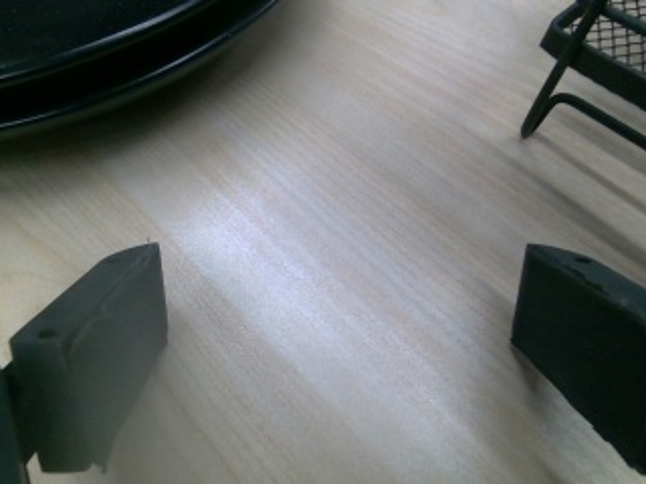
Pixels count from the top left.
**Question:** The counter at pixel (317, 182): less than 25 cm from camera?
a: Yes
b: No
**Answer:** a

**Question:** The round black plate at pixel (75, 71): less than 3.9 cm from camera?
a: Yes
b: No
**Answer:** b

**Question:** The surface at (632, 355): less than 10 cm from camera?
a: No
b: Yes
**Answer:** b

